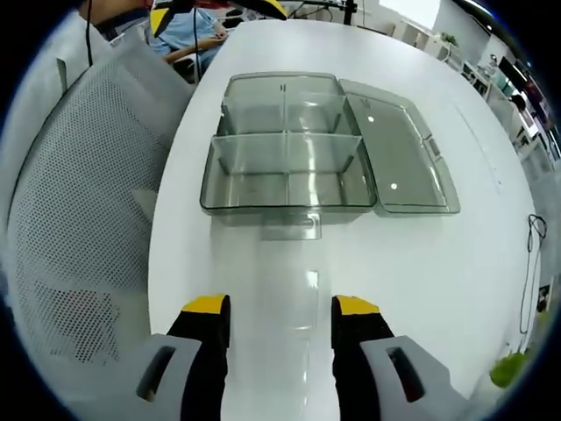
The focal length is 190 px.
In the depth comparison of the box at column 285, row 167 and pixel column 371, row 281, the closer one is pixel column 371, row 281.
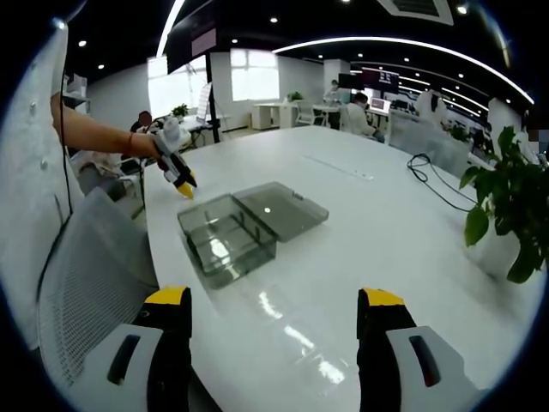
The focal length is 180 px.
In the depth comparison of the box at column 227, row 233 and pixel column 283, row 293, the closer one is pixel column 283, row 293.
